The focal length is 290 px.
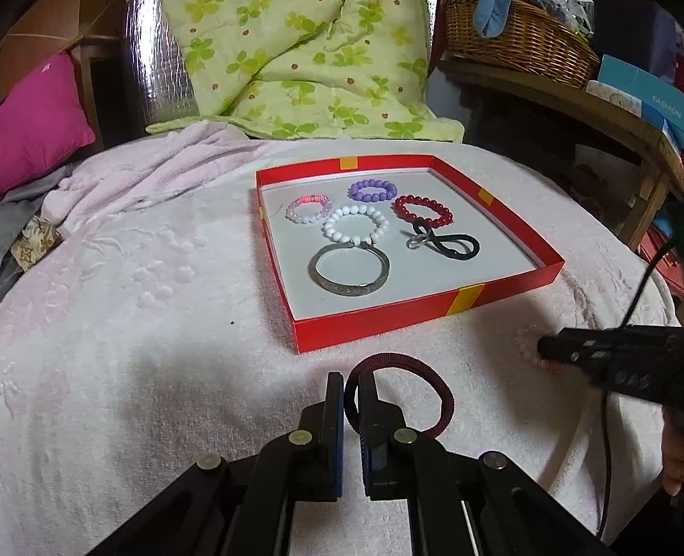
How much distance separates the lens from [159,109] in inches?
27.53

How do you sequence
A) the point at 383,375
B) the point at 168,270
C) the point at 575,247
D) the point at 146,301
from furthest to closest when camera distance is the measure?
1. the point at 575,247
2. the point at 168,270
3. the point at 146,301
4. the point at 383,375

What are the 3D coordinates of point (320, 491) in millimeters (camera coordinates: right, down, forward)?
(-6, 56, 62)

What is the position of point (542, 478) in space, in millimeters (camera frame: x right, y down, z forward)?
(125, 120, 114)

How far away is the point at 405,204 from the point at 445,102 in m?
0.91

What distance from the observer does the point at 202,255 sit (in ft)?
0.88

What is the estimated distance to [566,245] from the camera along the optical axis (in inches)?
12.51

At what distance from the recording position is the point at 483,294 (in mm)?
206

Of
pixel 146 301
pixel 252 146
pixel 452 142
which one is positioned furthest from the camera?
pixel 452 142

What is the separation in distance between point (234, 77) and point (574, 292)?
0.88 meters

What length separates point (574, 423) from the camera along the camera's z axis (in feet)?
0.45

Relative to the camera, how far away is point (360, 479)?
12.6cm

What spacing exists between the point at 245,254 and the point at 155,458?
0.20m

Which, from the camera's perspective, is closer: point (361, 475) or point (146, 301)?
point (361, 475)

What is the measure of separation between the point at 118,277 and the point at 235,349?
17.7cm

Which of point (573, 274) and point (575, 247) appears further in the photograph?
point (575, 247)

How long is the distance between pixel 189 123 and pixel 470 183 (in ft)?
2.02

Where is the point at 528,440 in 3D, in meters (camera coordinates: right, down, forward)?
(0.119, 0.100, 0.135)

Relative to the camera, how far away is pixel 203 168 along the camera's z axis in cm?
44.5

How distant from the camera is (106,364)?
0.545 ft

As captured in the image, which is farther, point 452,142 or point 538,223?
point 452,142

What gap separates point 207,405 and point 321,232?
0.19 meters

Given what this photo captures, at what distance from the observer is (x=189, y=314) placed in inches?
8.28
